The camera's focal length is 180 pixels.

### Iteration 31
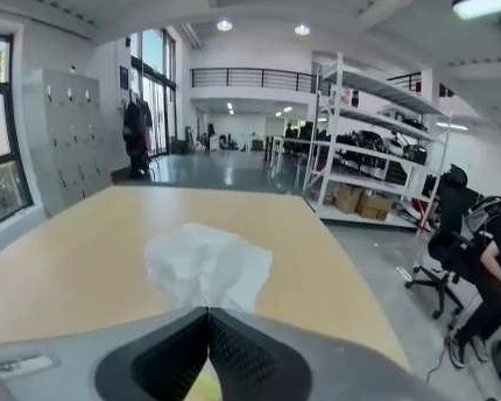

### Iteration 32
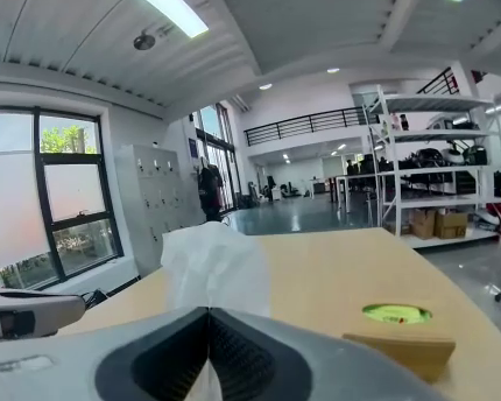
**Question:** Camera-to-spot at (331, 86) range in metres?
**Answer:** 4.17 m.

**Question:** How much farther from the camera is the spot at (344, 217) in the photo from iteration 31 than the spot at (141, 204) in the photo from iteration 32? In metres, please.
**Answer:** 0.40 m.

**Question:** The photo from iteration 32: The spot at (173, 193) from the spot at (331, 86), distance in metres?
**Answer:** 4.64 m.

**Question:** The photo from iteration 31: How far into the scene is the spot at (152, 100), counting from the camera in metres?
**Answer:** 3.96 m.

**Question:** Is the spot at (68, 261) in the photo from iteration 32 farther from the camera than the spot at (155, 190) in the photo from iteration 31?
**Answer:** Yes.

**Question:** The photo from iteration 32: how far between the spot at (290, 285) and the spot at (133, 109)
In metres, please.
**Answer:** 3.03 m.

